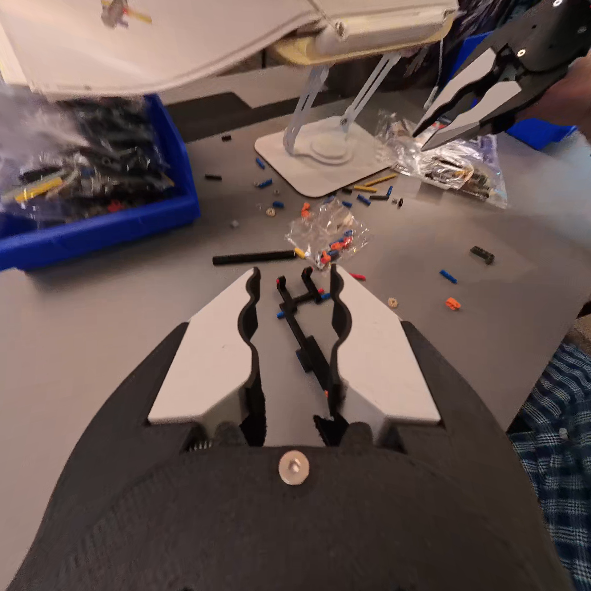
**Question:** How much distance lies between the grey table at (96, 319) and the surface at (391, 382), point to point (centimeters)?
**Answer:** 29.3 centimeters

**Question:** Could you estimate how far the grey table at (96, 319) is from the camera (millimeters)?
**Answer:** 252 millimeters

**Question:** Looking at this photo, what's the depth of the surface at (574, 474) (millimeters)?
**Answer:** 225 millimeters

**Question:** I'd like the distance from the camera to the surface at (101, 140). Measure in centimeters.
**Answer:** 24.1 centimeters

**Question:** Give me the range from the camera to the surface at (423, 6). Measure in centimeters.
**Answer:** 29.8 centimeters

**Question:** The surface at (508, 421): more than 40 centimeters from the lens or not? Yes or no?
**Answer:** No

